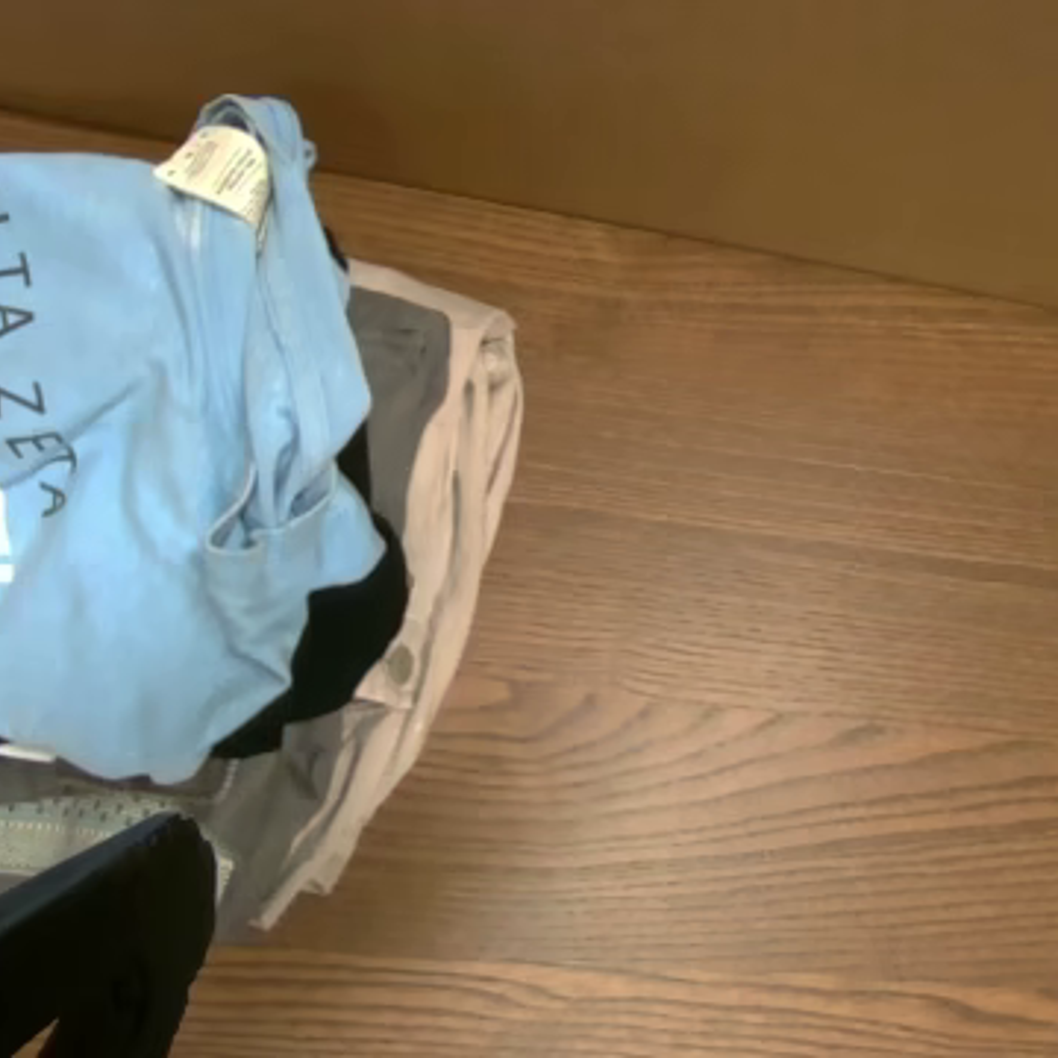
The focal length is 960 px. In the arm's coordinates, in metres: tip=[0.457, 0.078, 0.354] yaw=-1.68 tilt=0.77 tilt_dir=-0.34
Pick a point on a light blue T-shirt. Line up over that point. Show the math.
Light blue T-shirt: pixel (51, 515)
Going straight down, the gripper lands at: (496, 824)
Offset right in the image: about -0.152 m
Offset up in the image: about 0.094 m
Image right, in the arm's axes = (cos(yaw), sin(yaw)) = (cos(-1.68), sin(-1.68)) = (-0.109, -0.994)
Image up, in the arm's axes = (-sin(yaw), cos(yaw)) = (0.994, -0.109)
Move = offset right * image right + offset up * image up = -0.152 * (-0.109, -0.994) + 0.094 * (0.994, -0.109) = (0.110, 0.141) m
New position = tip + move = (0.457, 0.078) + (0.110, 0.141) = (0.567, 0.219) m
Length of the move = sqrt(0.110^2 + 0.141^2) = 0.179 m
Lined up before the move (within 0.02 m)? 0.179 >= 0.02, so no
